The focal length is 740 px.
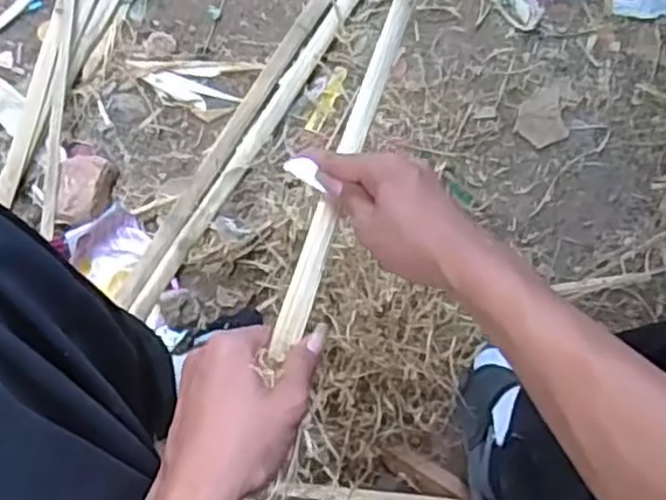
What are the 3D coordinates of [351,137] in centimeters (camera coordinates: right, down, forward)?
(1.4, -8.5, 55.7)

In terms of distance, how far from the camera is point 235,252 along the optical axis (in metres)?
0.873

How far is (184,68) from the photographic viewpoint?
3.081ft

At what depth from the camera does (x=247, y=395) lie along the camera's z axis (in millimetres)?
399

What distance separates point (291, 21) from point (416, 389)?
483 mm

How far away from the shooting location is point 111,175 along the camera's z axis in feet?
2.964

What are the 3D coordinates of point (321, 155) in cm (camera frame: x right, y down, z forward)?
(-0.8, -6.6, 51.7)

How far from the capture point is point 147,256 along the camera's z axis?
2.848 ft

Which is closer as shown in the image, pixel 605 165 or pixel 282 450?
pixel 282 450

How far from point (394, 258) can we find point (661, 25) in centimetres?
64.3

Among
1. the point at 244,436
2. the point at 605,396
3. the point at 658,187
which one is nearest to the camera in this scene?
the point at 605,396

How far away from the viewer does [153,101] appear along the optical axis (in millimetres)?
929

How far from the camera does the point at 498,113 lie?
2.969 feet

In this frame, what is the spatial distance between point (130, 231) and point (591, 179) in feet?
1.809

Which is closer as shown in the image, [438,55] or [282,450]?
[282,450]

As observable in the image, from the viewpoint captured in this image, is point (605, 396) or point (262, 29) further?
point (262, 29)

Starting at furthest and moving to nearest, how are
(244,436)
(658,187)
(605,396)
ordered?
(658,187) → (244,436) → (605,396)

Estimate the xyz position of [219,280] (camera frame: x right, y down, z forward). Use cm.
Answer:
(-13.5, 3.7, 88.0)

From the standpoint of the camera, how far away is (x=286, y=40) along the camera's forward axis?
929 millimetres

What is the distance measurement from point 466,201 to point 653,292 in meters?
0.233

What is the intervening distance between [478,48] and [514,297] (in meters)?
0.602

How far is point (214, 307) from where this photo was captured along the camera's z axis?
876mm

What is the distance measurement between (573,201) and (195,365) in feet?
1.956
